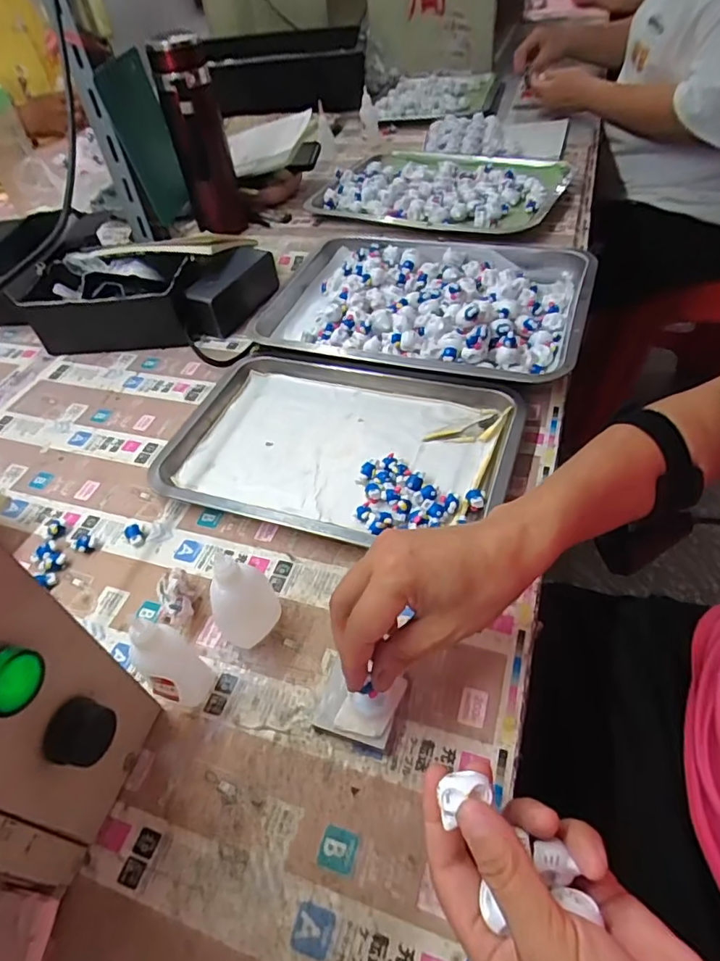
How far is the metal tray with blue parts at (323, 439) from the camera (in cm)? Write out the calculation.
Endpoints: (164, 446), (504, 498)
Physical size ≈ 31.8 cm
Size in pixels = √((504 - 164)² + (498 - 446)²) = 344 px
Focal length ≈ 540 px
Distance = focal length × physical size / size in pixels = 540 × 31.8 / 344 = 49.9 cm
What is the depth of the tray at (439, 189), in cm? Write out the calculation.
Endpoints: (323, 187), (557, 201)
Physical size ≈ 33.2 cm
Size in pixels = √((557 - 323)² + (201 - 187)²) = 234 px
Distance = focal length × physical size / size in pixels = 540 × 33.2 / 234 = 76.6 cm
